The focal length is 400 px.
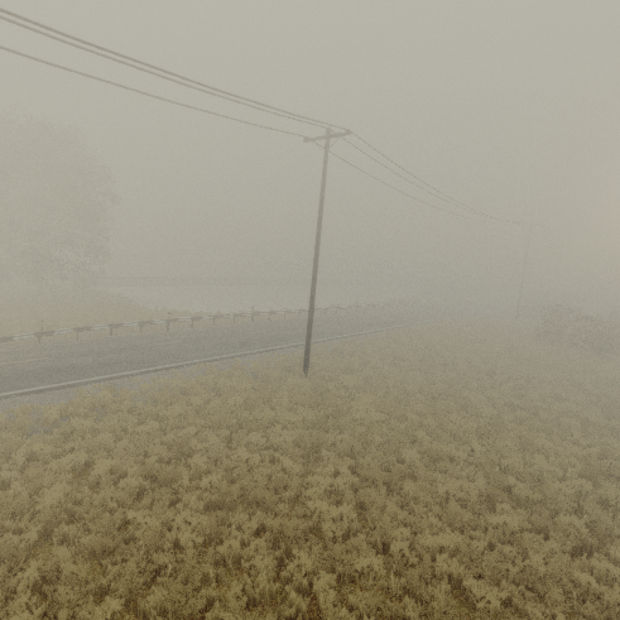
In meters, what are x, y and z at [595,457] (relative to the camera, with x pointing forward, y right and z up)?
(13.95, 9.05, -4.65)

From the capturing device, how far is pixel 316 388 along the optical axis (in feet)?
60.7

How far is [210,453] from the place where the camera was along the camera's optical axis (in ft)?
40.3

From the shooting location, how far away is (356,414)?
15.7 metres

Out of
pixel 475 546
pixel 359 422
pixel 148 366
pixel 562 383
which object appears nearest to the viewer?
pixel 475 546

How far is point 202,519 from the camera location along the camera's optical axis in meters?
9.02

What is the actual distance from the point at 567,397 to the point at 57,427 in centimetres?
2213

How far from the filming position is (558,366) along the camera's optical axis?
28768 millimetres

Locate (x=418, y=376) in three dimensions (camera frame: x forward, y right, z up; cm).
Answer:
(2240, 572, -350)

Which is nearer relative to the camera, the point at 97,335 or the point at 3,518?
the point at 3,518

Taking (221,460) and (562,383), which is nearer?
(221,460)

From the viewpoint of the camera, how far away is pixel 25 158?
3402cm

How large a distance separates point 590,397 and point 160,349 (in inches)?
881

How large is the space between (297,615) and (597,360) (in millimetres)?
30255

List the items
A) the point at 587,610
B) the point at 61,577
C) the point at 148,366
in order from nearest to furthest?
the point at 61,577 < the point at 587,610 < the point at 148,366

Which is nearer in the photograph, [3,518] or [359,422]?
[3,518]

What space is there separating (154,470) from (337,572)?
5298mm

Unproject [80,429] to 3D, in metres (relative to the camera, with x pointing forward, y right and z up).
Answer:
(12.56, -7.22, -3.73)

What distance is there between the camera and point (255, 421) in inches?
597

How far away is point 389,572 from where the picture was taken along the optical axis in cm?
891

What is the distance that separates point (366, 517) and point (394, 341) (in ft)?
69.6
